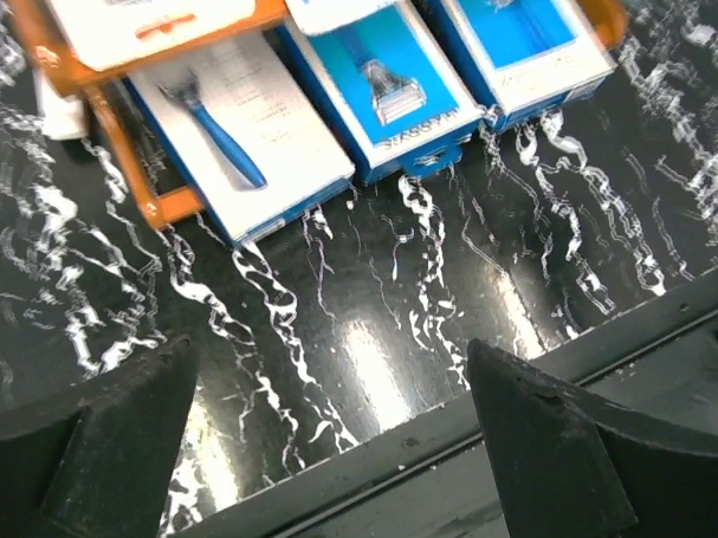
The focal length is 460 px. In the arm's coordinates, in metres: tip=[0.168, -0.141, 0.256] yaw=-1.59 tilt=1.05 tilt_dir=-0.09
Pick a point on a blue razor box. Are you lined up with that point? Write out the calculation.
Blue razor box: at (526, 56)
Spot straight below the gripper: (304, 362)
Gap right in the picture ≈ 0.187 m
Gap up in the picture ≈ 0.267 m
Picture right, in the arm's axes = (cos(yaw), sin(yaw)) = (cos(-1.59), sin(-1.59)) = (-0.019, -1.000)
Picture up, in the arm's axes = (-sin(yaw), cos(yaw)) = (1.000, -0.019)
Move = gap right × picture right + gap up × picture up = 0.187 × (-0.019, -1.000) + 0.267 × (1.000, -0.019) = (0.263, -0.192) m
Target = tip + move = (0.168, -0.141) + (0.263, -0.192) = (0.431, -0.333) m
Distance to move = √(0.263² + (-0.192)²) = 0.326 m
Lined up (within 0.02 m)? 0.326 ≥ 0.02, so no
